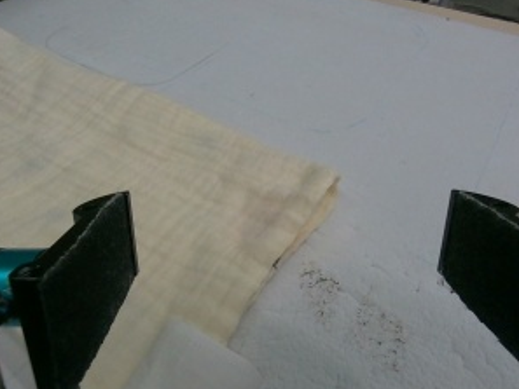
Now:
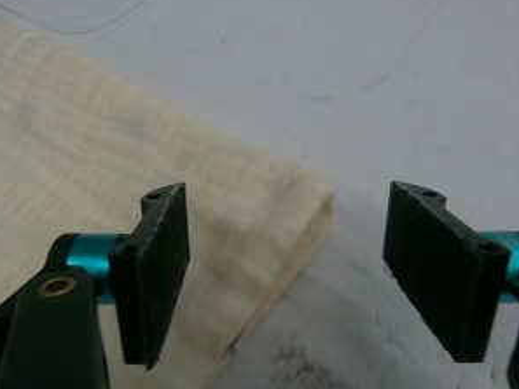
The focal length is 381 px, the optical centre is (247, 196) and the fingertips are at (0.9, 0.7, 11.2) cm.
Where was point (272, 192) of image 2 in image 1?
[301, 179]
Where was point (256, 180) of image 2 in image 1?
[290, 172]
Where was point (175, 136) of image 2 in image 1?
[234, 146]
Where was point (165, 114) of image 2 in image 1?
[226, 133]
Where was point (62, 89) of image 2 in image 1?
[150, 117]
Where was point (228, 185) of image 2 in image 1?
[273, 174]
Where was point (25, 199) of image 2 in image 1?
[125, 181]
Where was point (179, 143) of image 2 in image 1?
[237, 150]
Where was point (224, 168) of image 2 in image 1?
[270, 164]
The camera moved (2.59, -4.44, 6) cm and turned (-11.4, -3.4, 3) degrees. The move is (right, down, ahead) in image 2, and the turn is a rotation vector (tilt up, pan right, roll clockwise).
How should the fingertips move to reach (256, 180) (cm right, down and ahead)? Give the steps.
Same point in image 1: (290, 172)
Lens distortion: small
Corrected for the turn = (290, 172) rotated by (11.4, 3.4, -3) degrees = (312, 90)
Disparity in y = 90 − 180 = -90 px
Pixels from centre = 90 − 196 = -106 px
Depth = (focal length × move down − pixels from centre × move ahead) / disparity = (381 × (-4.44) − (-106) × 6) / (-90) = (-1691.64 − (-636)) / (-90) = -1055.64 / (-90) = 11.7 cm
Right of the camera = (x − centre x) × depth / focal length = (256 − 247) × 11.7 / 381 = 0.3 cm
Down from the camera = (y − centre y) × depth / focal length = (180 − 196) × 11.7 / 381 = -0.5 cm
From the fingertips = (right, down, depth) − fingertips = (0.3, -0.5, 11.7) − (0.9, 0.7, 11.2) = (-0.6, -1.2, 0.5) cm
If I closed now, would that point be between the fingertips? maybe
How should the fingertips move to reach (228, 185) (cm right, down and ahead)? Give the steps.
Same point in image 1: (273, 174)
Lens distortion: small
Corrected for the turn = (273, 174) rotated by (11.4, 3.4, -3) degrees = (294, 94)
Disparity in y = 94 − 185 = -91 px
Pixels from centre = 94 − 196 = -102 px
Depth = (focal length × move down − pixels from centre × move ahead) / disparity = (381 × (-4.44) − (-102) × 6) / (-91) = (-1691.64 − (-612)) / (-91) = -1079.64 / (-91) = 11.9 cm
Right of the camera = (x − centre x) × depth / focal length = (228 − 247) × 11.9 / 381 = -0.6 cm
Down from the camera = (y − centre y) × depth / focal length = (185 − 196) × 11.9 / 381 = -0.3 cm
From the fingertips = (right, down, depth) − fingertips = (-0.6, -0.3, 11.9) − (0.9, 0.7, 11.2) = (-1.5, -1.0, 0.7) cm
If I closed now, would that point be between the fingertips? maybe
